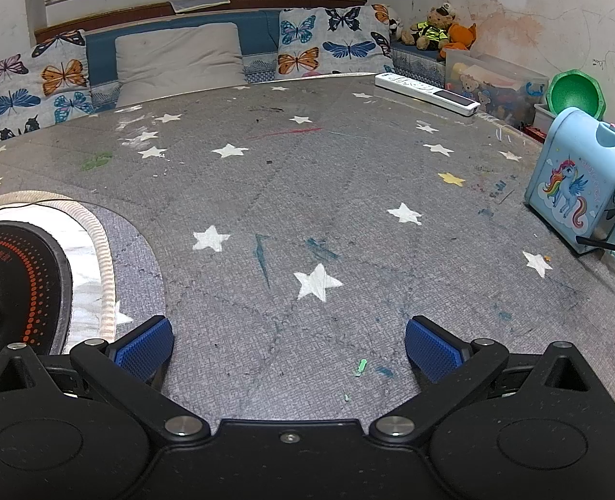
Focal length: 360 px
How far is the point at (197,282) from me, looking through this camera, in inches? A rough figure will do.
7 in.
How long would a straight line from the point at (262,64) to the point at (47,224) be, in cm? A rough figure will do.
167 cm.
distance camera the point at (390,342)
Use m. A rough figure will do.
0.15 m.
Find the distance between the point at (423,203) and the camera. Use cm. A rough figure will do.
24 cm.
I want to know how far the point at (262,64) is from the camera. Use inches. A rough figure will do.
63 in.
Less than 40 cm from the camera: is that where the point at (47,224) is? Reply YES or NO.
YES.
